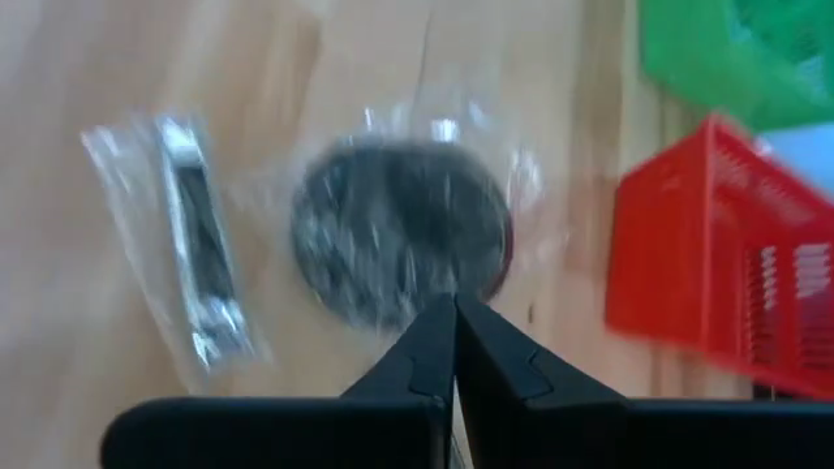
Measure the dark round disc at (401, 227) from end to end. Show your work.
Physical size ≈ 7.6 cm
Opposite edges: (401, 142), (401, 327)
Apparent size = 327 - 142 = 185 px
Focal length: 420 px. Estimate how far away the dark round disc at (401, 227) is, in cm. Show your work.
Depth = focal length × physical size / apparent size = 420 × 7.6 / 185 = 17.3 cm
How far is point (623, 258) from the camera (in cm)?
21.9
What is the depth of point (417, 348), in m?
0.073
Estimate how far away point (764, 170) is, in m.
0.222
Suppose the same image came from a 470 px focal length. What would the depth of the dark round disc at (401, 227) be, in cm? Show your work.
Depth = focal length × physical size / apparent size = 470 × 7.6 / 185 = 19.3 cm
